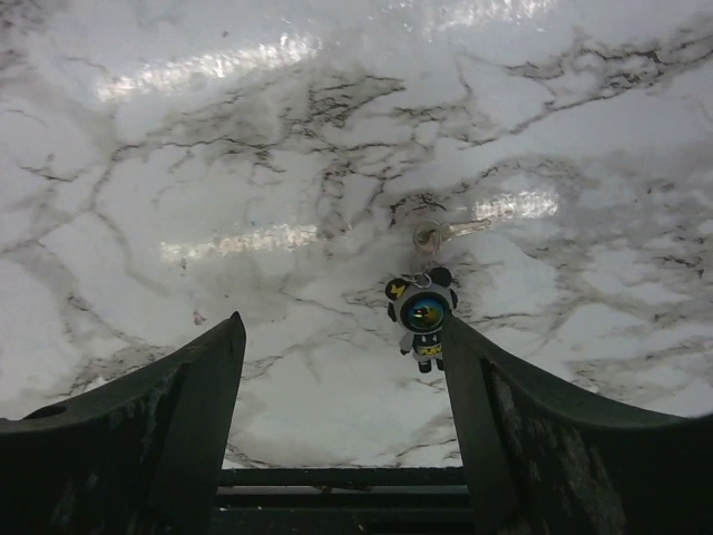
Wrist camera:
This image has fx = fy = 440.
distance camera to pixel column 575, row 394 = 0.082 m
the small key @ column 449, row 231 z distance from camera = 0.197 m
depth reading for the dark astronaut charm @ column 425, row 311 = 0.190 m
